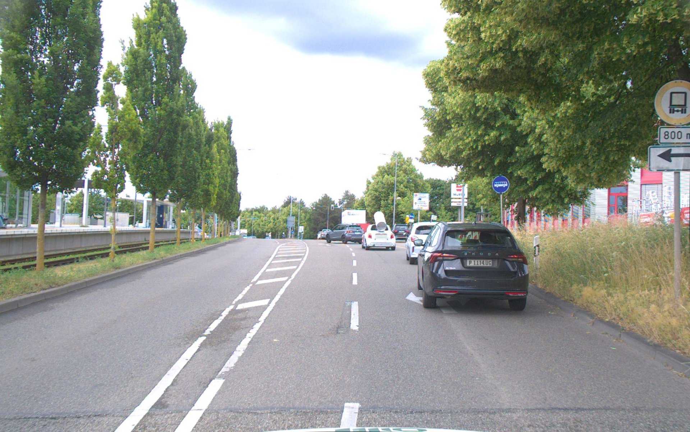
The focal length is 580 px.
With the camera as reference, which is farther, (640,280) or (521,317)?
(640,280)

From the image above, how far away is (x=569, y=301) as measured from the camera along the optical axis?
10068 millimetres

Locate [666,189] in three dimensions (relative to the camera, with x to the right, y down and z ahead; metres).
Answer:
(20.54, -1.45, 37.75)

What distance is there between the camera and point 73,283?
12.3m

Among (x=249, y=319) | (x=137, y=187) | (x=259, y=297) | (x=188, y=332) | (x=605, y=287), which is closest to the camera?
(x=188, y=332)

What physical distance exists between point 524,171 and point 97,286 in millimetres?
14150

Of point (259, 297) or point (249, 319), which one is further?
point (259, 297)

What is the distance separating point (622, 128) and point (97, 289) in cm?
1104

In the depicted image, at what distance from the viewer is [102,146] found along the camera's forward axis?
19.4 meters

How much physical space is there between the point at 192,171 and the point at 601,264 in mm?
22744

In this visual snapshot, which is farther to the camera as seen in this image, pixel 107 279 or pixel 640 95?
pixel 107 279

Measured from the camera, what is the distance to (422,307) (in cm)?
1024

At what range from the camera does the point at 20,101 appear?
13.2 m

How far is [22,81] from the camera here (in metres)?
13.6

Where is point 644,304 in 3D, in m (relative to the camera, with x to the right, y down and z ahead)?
(3.90, 1.16, 7.72)

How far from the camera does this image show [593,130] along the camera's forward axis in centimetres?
1066

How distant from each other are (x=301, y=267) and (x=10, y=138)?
8879 mm

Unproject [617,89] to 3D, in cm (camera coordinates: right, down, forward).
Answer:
(513, -224, 1116)

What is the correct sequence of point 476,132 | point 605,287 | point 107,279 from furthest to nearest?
point 476,132
point 107,279
point 605,287

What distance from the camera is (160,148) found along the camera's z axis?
23.8 metres

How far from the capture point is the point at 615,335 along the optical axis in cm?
780

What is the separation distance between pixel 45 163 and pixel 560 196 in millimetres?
16106

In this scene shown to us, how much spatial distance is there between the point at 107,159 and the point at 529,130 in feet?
47.6
